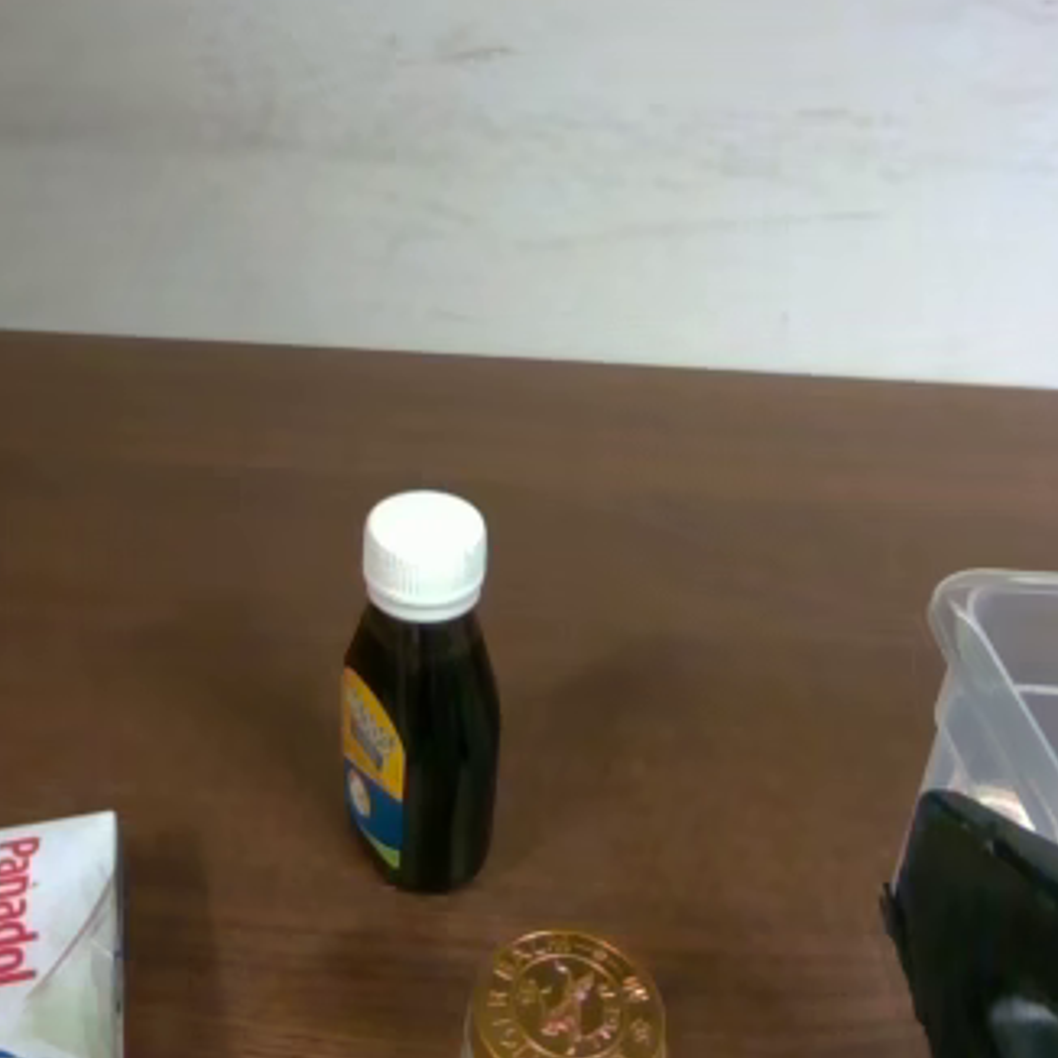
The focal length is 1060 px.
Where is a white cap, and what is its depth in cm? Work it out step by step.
Pixel: (430, 540)
Endpoints: (425, 491), (425, 621)
Size in the image = 621 - 491 = 130 px
Real size ~ 3.3 cm
Depth = focal length * real size / size in the image = 1060 * 3.3 / 130 = 26.9 cm
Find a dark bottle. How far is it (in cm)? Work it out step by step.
Pixel: (420, 686)
Endpoints: (345, 691), (494, 691)
Size in the image = 494 - 345 = 149 px
Real size ~ 3.9 cm
Depth = focal length * real size / size in the image = 1060 * 3.9 / 149 = 27.7 cm
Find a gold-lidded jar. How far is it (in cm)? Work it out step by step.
Pixel: (566, 1004)
Endpoints: (472, 996), (657, 996)
Size in the image = 657 - 472 = 185 px
Real size ~ 3.8 cm
Depth = focal length * real size / size in the image = 1060 * 3.8 / 185 = 21.8 cm
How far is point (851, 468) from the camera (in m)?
0.52
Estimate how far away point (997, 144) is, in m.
0.54
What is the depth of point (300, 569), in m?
0.43
